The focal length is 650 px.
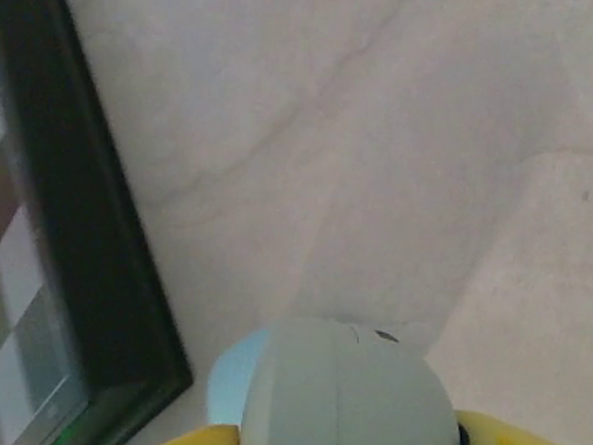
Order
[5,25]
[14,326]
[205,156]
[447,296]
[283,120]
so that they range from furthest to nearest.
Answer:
[5,25], [14,326], [205,156], [283,120], [447,296]

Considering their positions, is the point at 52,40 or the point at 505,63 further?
the point at 52,40

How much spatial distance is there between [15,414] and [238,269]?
5.14 inches

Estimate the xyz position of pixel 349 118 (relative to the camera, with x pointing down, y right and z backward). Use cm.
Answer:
(-3.1, 1.6, -19.7)

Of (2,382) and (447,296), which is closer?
(447,296)

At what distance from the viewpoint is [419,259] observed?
177 mm

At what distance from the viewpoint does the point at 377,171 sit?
0.188 m

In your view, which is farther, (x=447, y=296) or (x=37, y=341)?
(x=37, y=341)

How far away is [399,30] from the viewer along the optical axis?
18.2 cm

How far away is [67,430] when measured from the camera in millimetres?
253

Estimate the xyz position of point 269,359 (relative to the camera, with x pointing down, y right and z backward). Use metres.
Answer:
(0.018, -0.003, -0.086)

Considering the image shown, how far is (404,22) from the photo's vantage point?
18.1 centimetres

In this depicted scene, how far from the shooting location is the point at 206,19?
25.2 cm

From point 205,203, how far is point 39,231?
0.071 m

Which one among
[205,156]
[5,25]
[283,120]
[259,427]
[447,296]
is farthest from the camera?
[5,25]

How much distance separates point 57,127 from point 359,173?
161mm

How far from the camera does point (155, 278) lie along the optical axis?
27.7cm

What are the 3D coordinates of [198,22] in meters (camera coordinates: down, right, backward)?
(-0.079, -0.038, -0.257)

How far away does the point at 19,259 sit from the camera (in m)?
0.285

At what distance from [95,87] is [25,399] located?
147 millimetres

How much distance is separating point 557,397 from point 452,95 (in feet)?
0.260

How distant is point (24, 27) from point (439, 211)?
23.9 centimetres

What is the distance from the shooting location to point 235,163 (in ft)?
0.786
